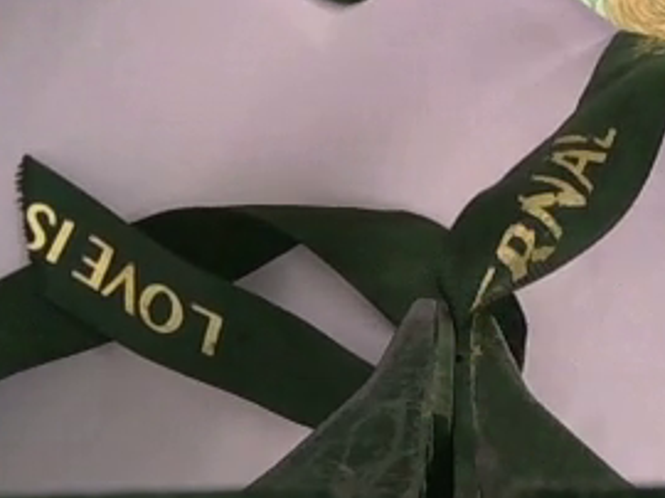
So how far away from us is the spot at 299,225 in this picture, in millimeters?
about 216 millimeters
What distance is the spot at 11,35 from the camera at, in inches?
about 8.7 inches
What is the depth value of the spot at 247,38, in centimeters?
about 22.5 centimeters
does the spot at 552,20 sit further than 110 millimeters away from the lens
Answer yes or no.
yes
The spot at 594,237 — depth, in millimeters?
about 147 millimeters
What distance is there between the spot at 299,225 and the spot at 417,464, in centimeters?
about 13.4 centimeters
